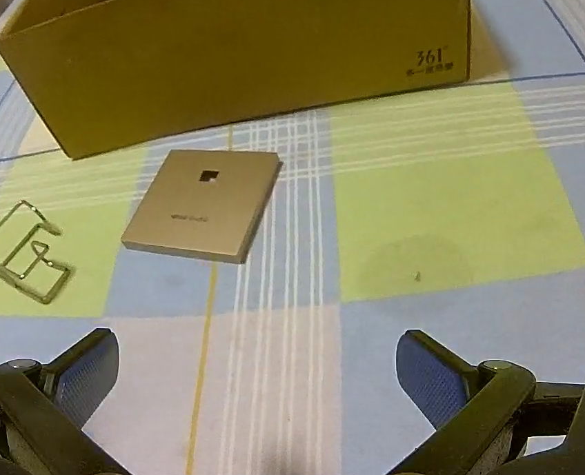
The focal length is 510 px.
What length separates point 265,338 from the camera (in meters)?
0.278

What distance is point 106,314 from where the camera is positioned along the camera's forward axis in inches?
12.06

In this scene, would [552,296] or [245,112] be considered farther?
[245,112]

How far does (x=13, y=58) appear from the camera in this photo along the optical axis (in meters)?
0.322

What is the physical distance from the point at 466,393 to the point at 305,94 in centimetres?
31.2

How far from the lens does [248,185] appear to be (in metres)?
0.341

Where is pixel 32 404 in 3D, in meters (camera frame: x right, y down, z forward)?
(-0.043, 0.029, 0.076)

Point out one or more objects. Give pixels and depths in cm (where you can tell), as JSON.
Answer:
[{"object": "box", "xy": [252, 41], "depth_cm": 33.2}, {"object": "plate", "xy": [201, 216], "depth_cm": 33.0}, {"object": "wire stand", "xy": [25, 251]}]

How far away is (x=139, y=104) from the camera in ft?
1.212

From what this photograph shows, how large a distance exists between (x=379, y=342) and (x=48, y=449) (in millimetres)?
216

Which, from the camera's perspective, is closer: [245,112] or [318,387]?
[318,387]

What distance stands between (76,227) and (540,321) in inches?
12.41

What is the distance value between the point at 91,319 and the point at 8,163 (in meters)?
0.222

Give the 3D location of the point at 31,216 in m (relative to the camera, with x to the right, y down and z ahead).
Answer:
(-0.209, -0.016, 0.378)

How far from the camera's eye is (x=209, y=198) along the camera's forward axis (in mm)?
340

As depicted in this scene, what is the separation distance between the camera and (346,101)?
0.384m

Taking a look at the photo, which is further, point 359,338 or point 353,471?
point 359,338

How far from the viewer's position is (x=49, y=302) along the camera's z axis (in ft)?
1.050
